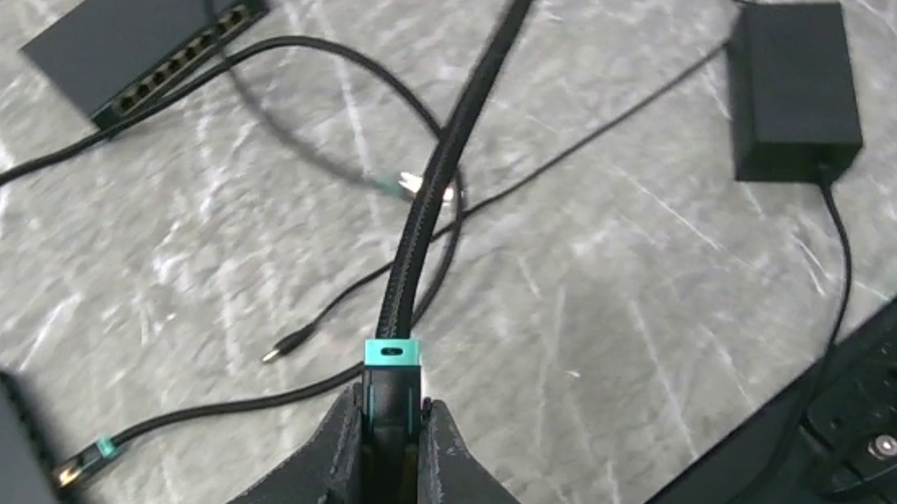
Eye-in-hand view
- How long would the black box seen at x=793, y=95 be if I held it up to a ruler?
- 108 millimeters
